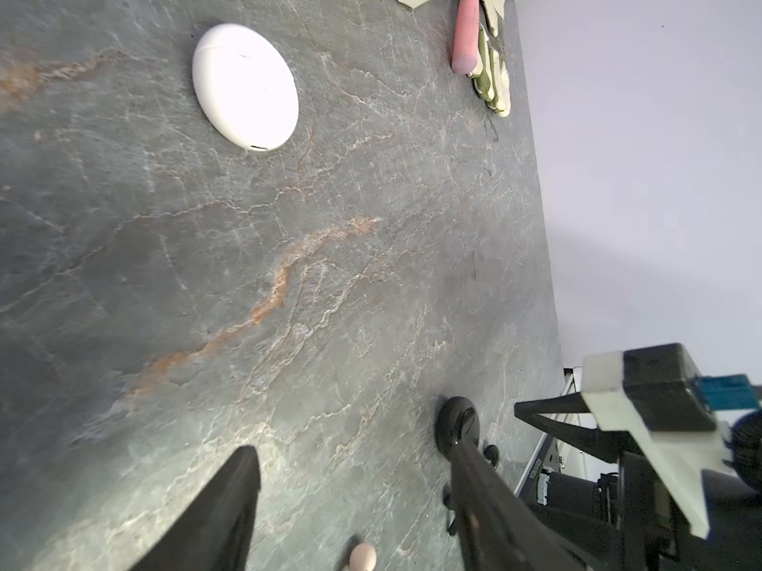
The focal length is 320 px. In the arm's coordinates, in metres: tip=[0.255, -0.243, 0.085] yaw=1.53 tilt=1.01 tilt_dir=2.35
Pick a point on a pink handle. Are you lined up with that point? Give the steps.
Pink handle: pixel (465, 54)
Spot straight below the gripper: (232, 427)
Gap right in the image: about 0.217 m
Gap up in the image: about 0.312 m
Image right, in the arm's axes = (cos(yaw), sin(yaw)) = (cos(1.53), sin(1.53)) = (0.041, 0.999)
Image up, in the arm's axes = (-sin(yaw), cos(yaw)) = (-0.999, 0.041)
Move = gap right * image right + gap up * image up = 0.217 * (0.041, 0.999) + 0.312 * (-0.999, 0.041) = (-0.303, 0.230) m
Goal = tip + move = (0.255, -0.243) + (-0.303, 0.230) = (-0.048, -0.013) m
Distance to move = sqrt((-0.303)^2 + 0.230^2) = 0.380 m
Lined up (within 0.02 m)? 0.380 >= 0.02, so no
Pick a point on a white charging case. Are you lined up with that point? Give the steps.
White charging case: pixel (239, 70)
Spot straight below the gripper: (232, 427)
Gap right in the image: about -0.020 m (measured in the arm's xy plane; from this camera angle, the point appears right of the landing spot)
Gap up in the image: about 0.141 m
Image right, in the arm's axes = (cos(yaw), sin(yaw)) = (cos(1.53), sin(1.53)) = (0.041, 0.999)
Image up, in the arm's axes = (-sin(yaw), cos(yaw)) = (-0.999, 0.041)
Move = gap right * image right + gap up * image up = -0.020 * (0.041, 0.999) + 0.141 * (-0.999, 0.041) = (-0.142, -0.014) m
Goal = tip + move = (0.255, -0.243) + (-0.142, -0.014) = (0.113, -0.257) m
Distance to move = sqrt((-0.142)^2 + (-0.014)^2) = 0.143 m
Lined up (within 0.02 m)? 0.143 >= 0.02, so no
